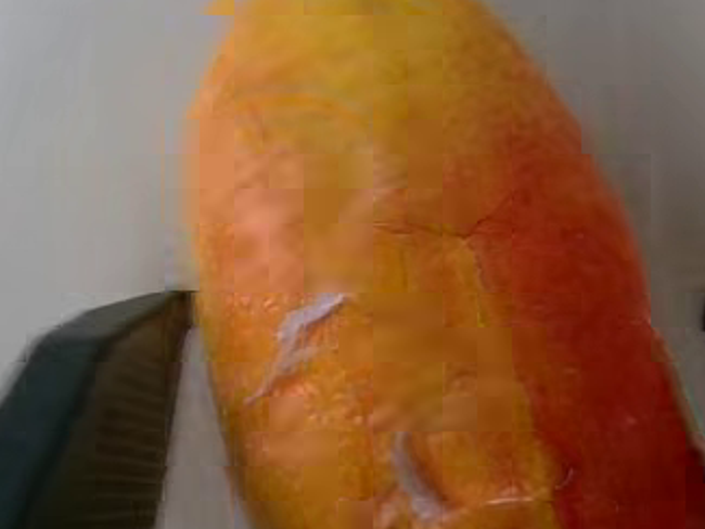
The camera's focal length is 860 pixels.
The picture puts the red-and-yellow mango at pixel <417, 391> at a depth of 71 mm.
The z-distance from the camera to point <432, 423> is 69 mm.
Along the camera's viewing axis, point <324, 445> is 73 mm out.
Point <339, 272> has a depth from the camera of 76 mm.
Looking through the camera, point <315, 189> is about 80 mm away.
